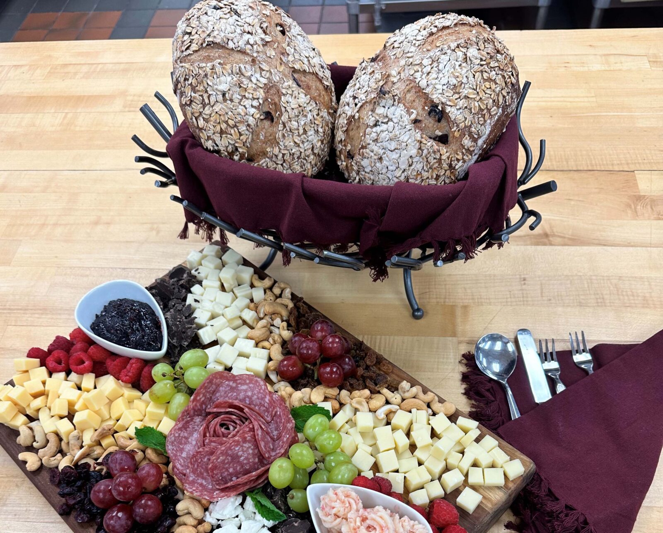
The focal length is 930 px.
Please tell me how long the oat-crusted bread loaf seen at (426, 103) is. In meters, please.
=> That's around 0.202 m.
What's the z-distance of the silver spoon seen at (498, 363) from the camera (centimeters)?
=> The silver spoon seen at (498, 363) sits about 100.2 cm away.
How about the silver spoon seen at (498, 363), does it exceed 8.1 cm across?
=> nope
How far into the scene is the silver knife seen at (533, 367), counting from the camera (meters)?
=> It's roughly 1.007 m from the lens.
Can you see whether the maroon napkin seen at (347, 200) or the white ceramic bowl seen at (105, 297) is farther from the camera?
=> It would be the white ceramic bowl.
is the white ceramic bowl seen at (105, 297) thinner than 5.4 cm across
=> nope
